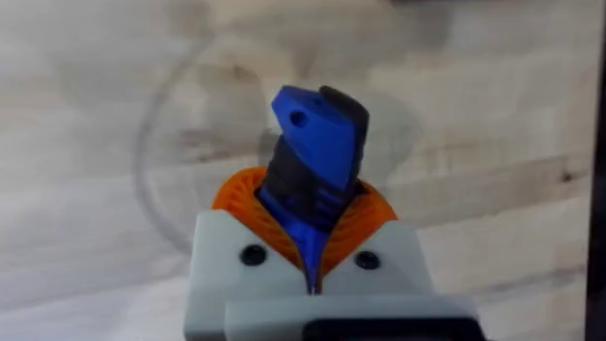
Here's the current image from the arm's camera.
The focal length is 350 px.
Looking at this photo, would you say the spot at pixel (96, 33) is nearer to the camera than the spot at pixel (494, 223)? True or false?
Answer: True
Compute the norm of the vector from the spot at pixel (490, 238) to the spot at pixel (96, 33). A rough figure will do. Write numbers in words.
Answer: Three hundred eighty-three millimetres
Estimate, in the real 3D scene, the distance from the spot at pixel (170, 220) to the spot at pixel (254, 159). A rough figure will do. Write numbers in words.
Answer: Eighty-four millimetres
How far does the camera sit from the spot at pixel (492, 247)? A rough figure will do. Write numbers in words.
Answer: Three hundred fifty-three millimetres
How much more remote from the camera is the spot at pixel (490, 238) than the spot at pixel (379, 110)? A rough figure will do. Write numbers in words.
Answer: Fifty-two millimetres
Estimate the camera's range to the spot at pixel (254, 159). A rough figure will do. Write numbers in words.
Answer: Two hundred eighty-eight millimetres
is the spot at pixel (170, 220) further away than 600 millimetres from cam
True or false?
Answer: False
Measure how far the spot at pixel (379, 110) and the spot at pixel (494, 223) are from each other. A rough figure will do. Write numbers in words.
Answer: One hundred sixty-nine millimetres
